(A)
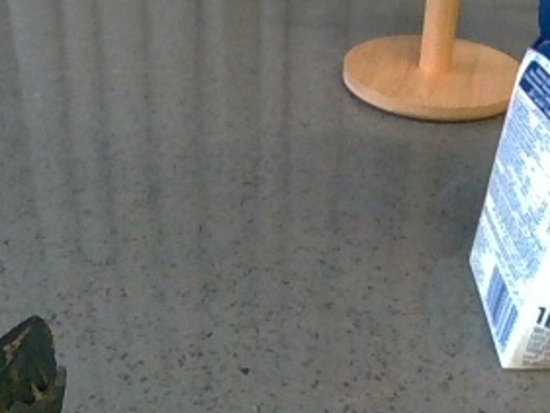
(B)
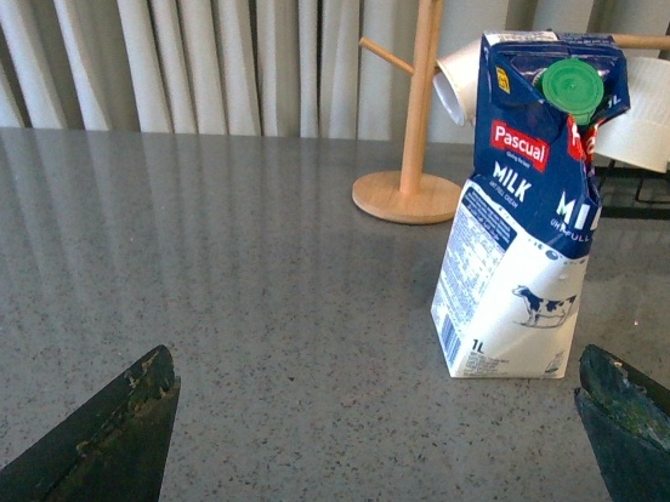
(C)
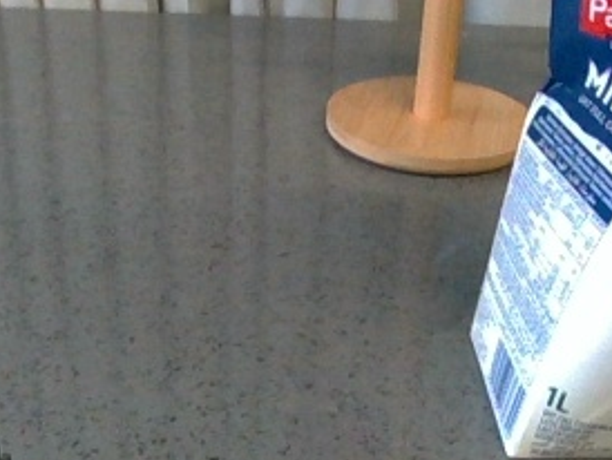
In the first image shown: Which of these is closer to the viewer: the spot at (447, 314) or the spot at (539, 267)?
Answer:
spot at (539, 267)
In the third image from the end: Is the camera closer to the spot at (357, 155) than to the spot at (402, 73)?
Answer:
yes
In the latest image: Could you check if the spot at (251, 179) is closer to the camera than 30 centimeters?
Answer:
no
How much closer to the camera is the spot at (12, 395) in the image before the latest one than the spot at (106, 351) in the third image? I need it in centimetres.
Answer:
7.2
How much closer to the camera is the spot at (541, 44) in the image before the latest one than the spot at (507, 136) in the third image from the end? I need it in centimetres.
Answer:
7.6
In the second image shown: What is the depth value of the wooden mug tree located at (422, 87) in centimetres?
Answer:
46.4
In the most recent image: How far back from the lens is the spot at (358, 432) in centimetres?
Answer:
31.1
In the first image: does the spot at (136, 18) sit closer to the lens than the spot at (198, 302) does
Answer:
no
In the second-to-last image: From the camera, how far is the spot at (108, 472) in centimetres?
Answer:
7.2
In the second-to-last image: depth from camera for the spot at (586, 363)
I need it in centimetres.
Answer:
9.7
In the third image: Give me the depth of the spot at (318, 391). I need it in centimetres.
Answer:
32.8
